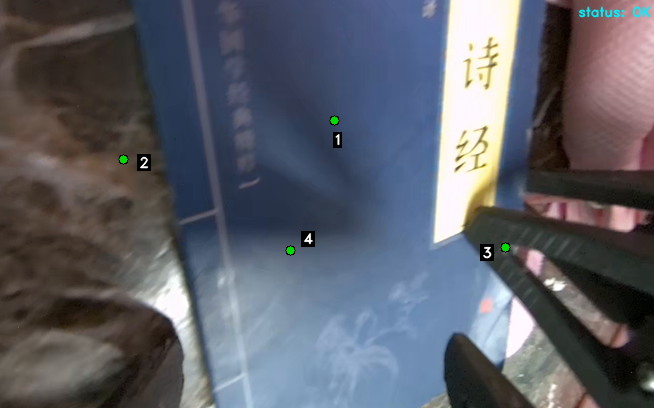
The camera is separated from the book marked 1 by 9.6 cm.
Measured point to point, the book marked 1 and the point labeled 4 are 3.7 cm apart.
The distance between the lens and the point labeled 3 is 13.7 cm.
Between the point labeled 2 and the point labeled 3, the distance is 12.8 cm.
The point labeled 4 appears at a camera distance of 10.5 cm.
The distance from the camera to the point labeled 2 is 7.6 cm.
